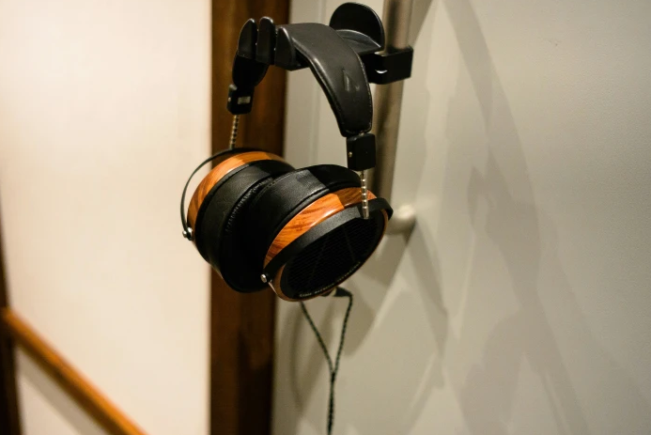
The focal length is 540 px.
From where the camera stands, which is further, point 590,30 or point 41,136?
point 41,136

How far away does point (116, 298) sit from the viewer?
3.64ft

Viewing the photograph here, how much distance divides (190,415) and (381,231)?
69cm

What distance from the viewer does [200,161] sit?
82 cm

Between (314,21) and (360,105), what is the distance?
310 millimetres

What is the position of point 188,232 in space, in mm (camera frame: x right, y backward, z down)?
(-147, -572, 16)

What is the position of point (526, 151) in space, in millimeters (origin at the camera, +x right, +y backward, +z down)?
(198, -534, -65)

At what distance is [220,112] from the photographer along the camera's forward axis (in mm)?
739

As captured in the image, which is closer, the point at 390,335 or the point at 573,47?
the point at 573,47

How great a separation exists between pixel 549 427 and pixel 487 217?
0.75 feet

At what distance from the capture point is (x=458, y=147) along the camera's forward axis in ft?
1.92

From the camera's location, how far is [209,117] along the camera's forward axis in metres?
0.77

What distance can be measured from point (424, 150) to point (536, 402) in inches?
11.7

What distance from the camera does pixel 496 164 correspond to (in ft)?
1.83

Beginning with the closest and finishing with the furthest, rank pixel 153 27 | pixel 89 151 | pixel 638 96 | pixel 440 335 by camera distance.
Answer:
pixel 638 96 → pixel 440 335 → pixel 153 27 → pixel 89 151

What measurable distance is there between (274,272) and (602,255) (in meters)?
0.30

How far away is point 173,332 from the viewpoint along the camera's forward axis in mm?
992

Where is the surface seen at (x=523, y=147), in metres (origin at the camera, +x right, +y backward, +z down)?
(0.20, -0.53, -0.07)

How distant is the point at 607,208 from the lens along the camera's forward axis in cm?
49

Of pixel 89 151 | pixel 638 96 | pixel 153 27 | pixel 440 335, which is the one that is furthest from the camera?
pixel 89 151

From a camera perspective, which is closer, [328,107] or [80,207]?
[328,107]

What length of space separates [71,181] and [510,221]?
3.06ft

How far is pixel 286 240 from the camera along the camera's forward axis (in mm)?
464
